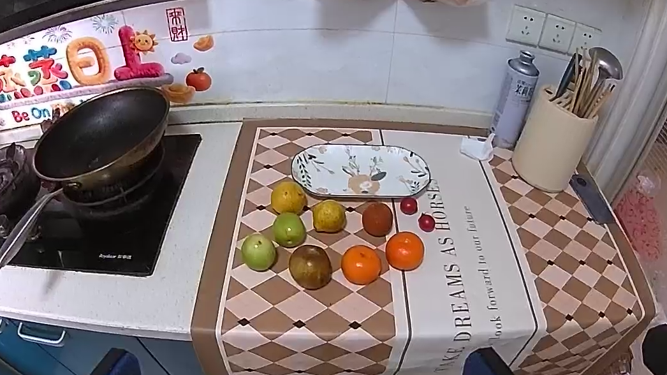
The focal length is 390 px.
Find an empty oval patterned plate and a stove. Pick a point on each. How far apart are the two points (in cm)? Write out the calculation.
Empty oval patterned plate: at (361, 177), depth ≈ 77.9 cm
Stove: at (69, 223), depth ≈ 71.5 cm
Difference in the image plane ≈ 61.4 cm
Depth difference = 77.9 − 71.5 = 6.4 cm
Total distance = √(difference in the image plane² + depth difference²) = √(61.4² + 6.4²) = 61.7 cm
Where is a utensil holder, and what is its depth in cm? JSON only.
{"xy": [556, 146], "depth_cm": 67.4}
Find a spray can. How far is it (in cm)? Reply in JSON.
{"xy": [517, 97], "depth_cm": 75.0}
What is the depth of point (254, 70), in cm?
84.1
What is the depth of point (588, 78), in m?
0.588
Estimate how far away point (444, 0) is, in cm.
60.1
